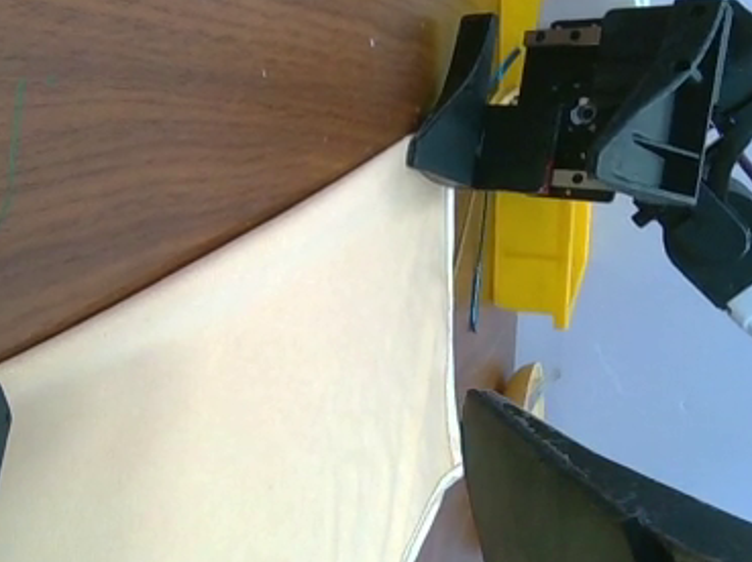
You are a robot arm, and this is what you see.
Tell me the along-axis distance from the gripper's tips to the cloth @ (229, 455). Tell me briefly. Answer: 42 millimeters in the pointing direction.
